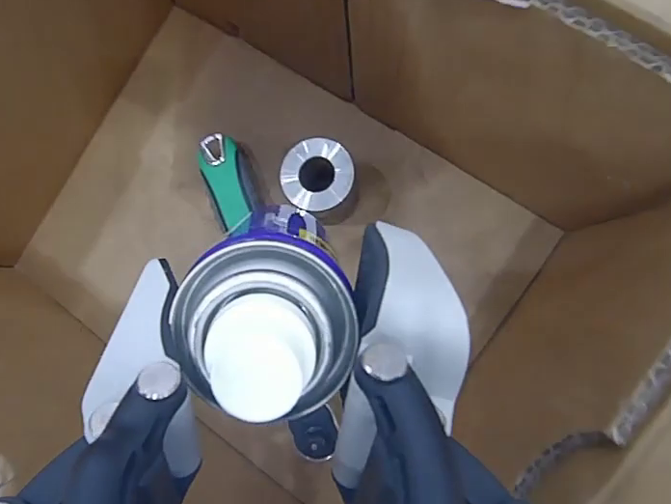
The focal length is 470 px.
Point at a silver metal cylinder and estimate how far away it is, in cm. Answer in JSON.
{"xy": [318, 168], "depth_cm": 24.5}
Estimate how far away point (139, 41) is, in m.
0.306
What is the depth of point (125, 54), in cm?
30.3
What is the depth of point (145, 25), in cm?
30.3
